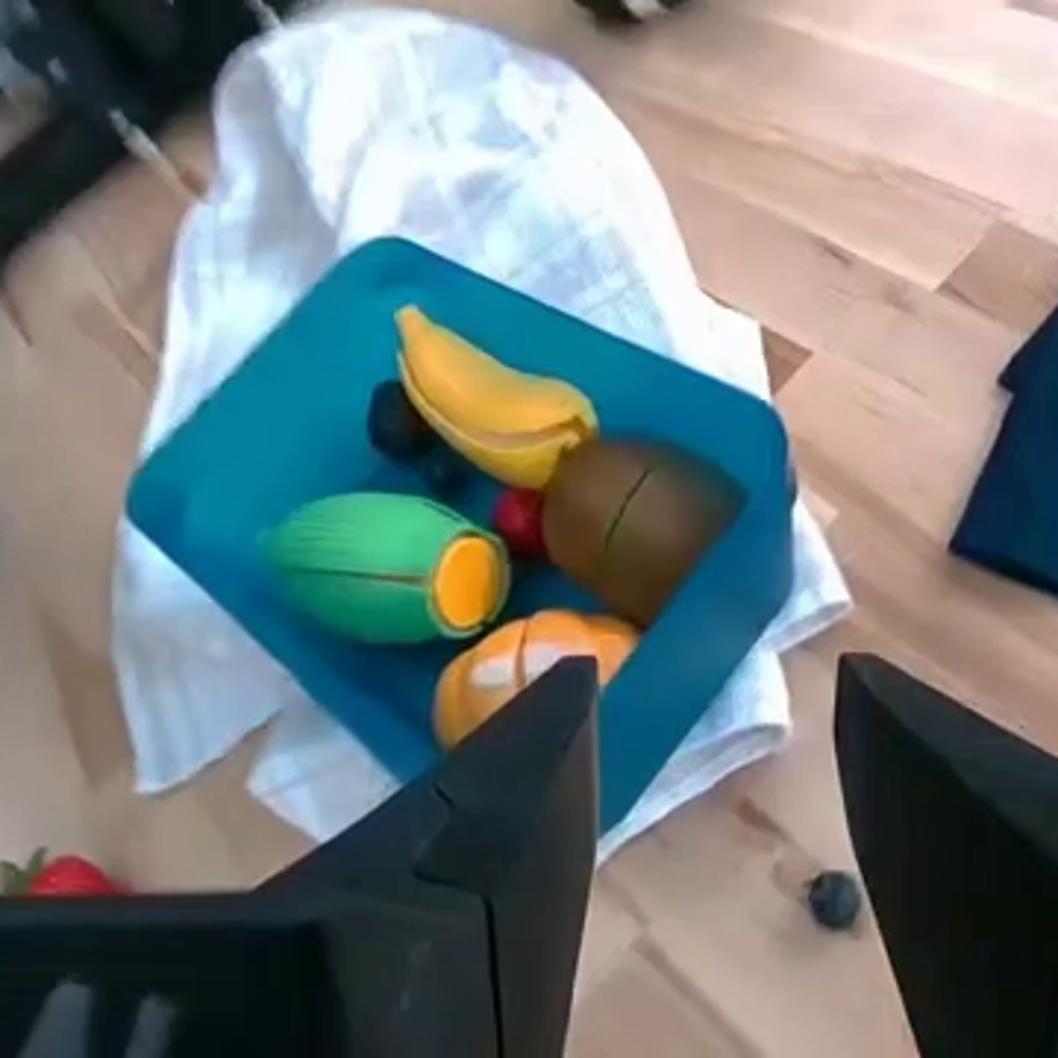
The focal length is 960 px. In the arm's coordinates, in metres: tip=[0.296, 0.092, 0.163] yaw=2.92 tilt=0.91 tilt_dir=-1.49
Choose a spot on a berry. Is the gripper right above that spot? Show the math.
Berry: at (836, 900)
Where the gripper would land: (913, 896)
Gap right in the image ≈ -0.018 m
Gap up in the image ≈ -0.002 m
Image right, in the arm's axes = (cos(yaw), sin(yaw)) = (cos(2.92), sin(2.92)) = (-0.976, 0.220)
Image up, in the arm's axes = (-sin(yaw), cos(yaw)) = (-0.220, -0.976)
Move = gap right * image right + gap up * image up = -0.018 * (-0.976, 0.220) + (-0.002) * (-0.220, -0.976) = (0.018, -0.002) m
Goal = tip + move = (0.296, 0.092) + (0.018, -0.002) = (0.314, 0.090) m
Distance to move = sqrt(0.018^2 + (-0.002)^2) = 0.018 m
Lined up (within 0.02 m)? 0.018 < 0.02, so yes
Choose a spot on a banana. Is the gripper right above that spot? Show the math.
Banana: at (486, 398)
Where the gripper would land: (913, 896)
Gap right in the image ≈ -0.111 m
Gap up in the image ≈ 0.152 m
Image right, in the arm's axes = (cos(yaw), sin(yaw)) = (cos(2.92), sin(2.92)) = (-0.976, 0.220)
Image up, in the arm's axes = (-sin(yaw), cos(yaw)) = (-0.220, -0.976)
Move = gap right * image right + gap up * image up = -0.111 * (-0.976, 0.220) + 0.152 * (-0.220, -0.976) = (0.075, -0.173) m
Goal = tip + move = (0.296, 0.092) + (0.075, -0.173) = (0.371, -0.081) m
Distance to move = sqrt(0.075^2 + (-0.173)^2) = 0.189 m
Lined up (within 0.02 m)? 0.189 >= 0.02, so no
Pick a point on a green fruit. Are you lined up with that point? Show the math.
Green fruit: at (380, 565)
Where the gripper would land: (913, 896)
Gap right in the image ≈ -0.134 m
Gap up in the image ≈ 0.089 m
Image right, in the arm's axes = (cos(yaw), sin(yaw)) = (cos(2.92), sin(2.92)) = (-0.976, 0.220)
Image up, in the arm's axes = (-sin(yaw), cos(yaw)) = (-0.220, -0.976)
Move = gap right * image right + gap up * image up = -0.134 * (-0.976, 0.220) + 0.089 * (-0.220, -0.976) = (0.111, -0.116) m
Goal = tip + move = (0.296, 0.092) + (0.111, -0.116) = (0.407, -0.024) m
Distance to move = sqrt(0.111^2 + (-0.116)^2) = 0.161 m
Lined up (within 0.02 m)? 0.161 >= 0.02, so no
